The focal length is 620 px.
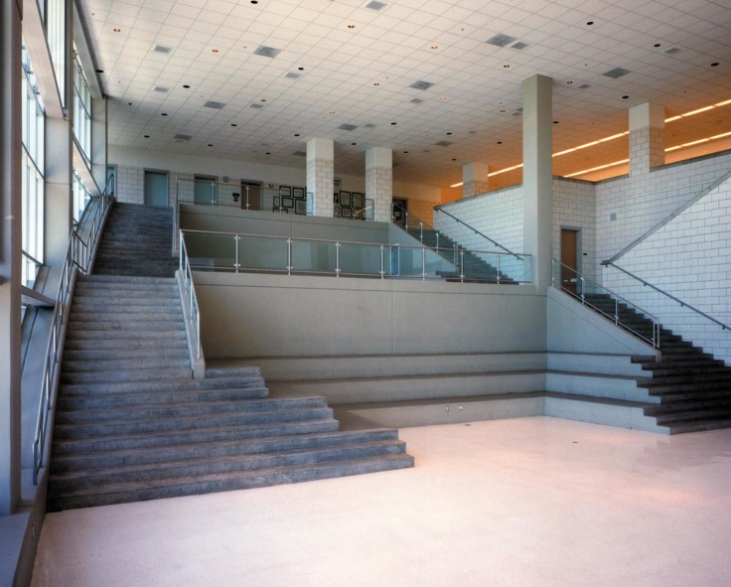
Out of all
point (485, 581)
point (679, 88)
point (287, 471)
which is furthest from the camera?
point (679, 88)

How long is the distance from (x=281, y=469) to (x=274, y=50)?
10612mm

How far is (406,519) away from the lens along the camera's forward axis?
5628 millimetres

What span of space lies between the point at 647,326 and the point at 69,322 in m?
12.0

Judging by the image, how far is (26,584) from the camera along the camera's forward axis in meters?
3.99

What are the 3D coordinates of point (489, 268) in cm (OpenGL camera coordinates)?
(304, 60, -1534)

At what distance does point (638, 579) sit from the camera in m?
4.20

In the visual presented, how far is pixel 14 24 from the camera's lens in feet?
16.2

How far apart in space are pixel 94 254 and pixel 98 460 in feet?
27.9

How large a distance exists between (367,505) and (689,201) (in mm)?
11615

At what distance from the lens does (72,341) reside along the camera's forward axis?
8715 millimetres

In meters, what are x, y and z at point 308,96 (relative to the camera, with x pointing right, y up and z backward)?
(-1.58, 5.44, -17.48)

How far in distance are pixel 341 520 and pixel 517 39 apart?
11514mm

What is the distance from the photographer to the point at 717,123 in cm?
1916

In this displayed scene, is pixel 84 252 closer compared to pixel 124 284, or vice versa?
pixel 124 284

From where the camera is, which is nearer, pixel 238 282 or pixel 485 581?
pixel 485 581

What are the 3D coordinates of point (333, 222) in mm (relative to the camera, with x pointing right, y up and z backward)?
(-1067, 2317, -20717)

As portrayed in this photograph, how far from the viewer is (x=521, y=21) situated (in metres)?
12.8

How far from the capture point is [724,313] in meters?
13.5

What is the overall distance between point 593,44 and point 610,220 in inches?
229

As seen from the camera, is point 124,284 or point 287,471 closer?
point 287,471

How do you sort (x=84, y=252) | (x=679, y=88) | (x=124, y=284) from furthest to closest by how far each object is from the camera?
1. (x=679, y=88)
2. (x=84, y=252)
3. (x=124, y=284)

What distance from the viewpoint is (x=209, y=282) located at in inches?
454
